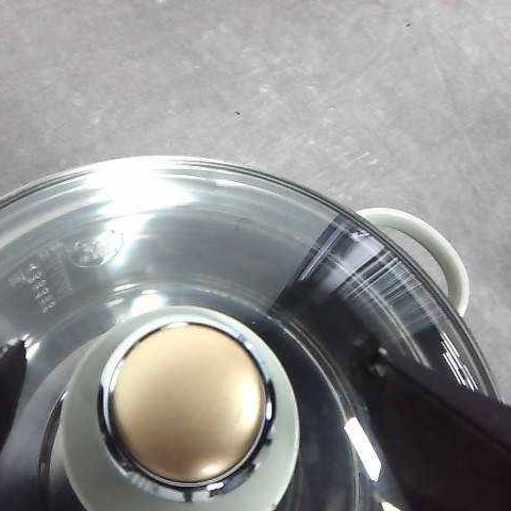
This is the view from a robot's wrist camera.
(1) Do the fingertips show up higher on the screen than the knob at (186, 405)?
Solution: yes
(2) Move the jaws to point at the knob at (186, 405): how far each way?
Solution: left by 0.001m, down by 0.006m
